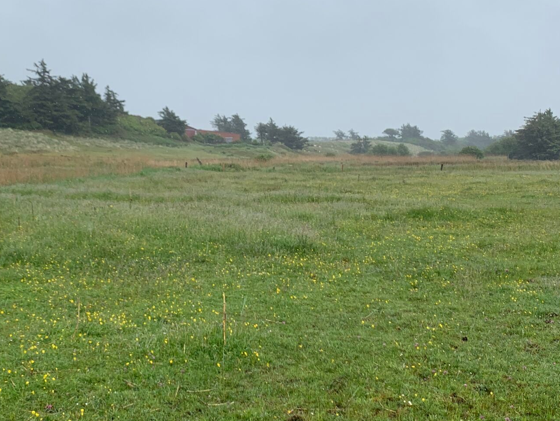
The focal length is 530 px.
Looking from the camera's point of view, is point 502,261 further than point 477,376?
Yes

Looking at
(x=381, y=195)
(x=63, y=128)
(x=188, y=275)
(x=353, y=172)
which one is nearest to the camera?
(x=188, y=275)

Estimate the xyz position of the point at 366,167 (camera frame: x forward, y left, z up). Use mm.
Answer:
(53712, -8326, 4410)

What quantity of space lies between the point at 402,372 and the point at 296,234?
8.82 metres

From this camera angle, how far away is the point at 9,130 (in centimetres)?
6442

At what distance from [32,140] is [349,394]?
65.2m

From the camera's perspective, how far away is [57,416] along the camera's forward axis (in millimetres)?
6580

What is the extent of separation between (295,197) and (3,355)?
20.0m

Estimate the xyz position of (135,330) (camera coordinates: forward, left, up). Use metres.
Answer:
(9.40, 2.60, -2.13)

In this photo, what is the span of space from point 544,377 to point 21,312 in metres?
8.98

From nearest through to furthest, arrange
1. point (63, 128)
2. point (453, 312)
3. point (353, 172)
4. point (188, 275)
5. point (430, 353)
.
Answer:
1. point (430, 353)
2. point (453, 312)
3. point (188, 275)
4. point (353, 172)
5. point (63, 128)

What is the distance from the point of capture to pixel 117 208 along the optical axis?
20365mm

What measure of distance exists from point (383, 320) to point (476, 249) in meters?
6.82

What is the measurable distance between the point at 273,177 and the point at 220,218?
68.9 ft

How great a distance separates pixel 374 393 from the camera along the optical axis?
25.2ft

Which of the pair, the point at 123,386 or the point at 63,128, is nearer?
the point at 123,386

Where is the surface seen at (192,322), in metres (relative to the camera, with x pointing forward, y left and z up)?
(9.83, 1.65, -2.05)

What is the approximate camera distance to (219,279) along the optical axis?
1301cm

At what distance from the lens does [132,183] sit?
31394 millimetres

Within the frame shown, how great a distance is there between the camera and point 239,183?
34.4 metres

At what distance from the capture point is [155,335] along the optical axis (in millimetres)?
9079

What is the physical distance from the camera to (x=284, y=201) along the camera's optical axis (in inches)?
1033
